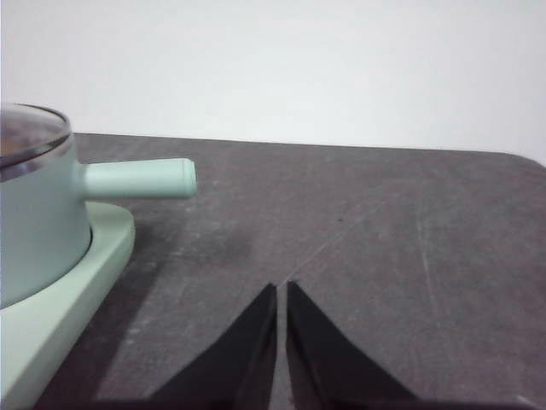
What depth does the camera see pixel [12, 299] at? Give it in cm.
Maybe 24.1 centimeters.
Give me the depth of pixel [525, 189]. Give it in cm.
Roughly 57.8 centimeters.
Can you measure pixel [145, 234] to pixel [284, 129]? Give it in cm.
Somewhere around 38.1 centimeters.
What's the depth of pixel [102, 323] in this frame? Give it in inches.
12.0 inches, roughly.
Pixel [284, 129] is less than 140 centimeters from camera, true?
yep
